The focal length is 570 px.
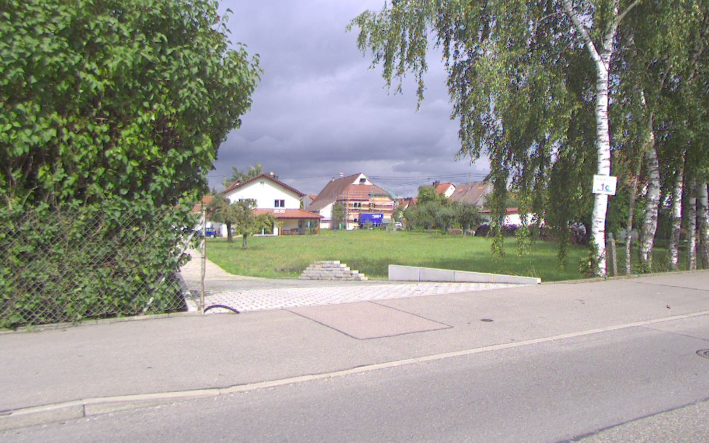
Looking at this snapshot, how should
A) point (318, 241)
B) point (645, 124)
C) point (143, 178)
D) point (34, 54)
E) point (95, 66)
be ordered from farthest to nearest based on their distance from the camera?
point (318, 241)
point (645, 124)
point (143, 178)
point (95, 66)
point (34, 54)

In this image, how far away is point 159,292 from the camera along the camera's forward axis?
6.99m

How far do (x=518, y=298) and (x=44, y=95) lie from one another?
6782 mm

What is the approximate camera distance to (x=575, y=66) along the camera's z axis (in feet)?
42.6

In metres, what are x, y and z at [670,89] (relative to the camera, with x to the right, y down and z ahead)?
(7.16, -2.89, 13.02)

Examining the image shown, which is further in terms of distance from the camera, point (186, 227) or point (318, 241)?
point (318, 241)

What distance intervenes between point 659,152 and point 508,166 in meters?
3.54

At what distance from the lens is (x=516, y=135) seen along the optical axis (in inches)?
555

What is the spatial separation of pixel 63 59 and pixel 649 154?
1236 cm

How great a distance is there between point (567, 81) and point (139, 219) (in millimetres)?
10102

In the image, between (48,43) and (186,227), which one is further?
(186,227)

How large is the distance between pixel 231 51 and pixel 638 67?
9.56 meters

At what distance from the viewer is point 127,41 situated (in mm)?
6153

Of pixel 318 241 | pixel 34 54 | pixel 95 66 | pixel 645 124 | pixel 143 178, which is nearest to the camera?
pixel 34 54

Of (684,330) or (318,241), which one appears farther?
(318,241)

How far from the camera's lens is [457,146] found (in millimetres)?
14145

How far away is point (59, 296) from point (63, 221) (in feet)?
2.63

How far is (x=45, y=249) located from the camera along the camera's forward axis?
706cm

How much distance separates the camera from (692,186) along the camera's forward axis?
49.4 feet

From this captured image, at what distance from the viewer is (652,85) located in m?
12.2

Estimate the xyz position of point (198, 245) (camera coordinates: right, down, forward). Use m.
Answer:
(-1.96, 0.28, 7.20)

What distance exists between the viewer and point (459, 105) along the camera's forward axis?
587 inches

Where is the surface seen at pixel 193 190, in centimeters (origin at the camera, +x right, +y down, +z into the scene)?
(-208, -39, 735)
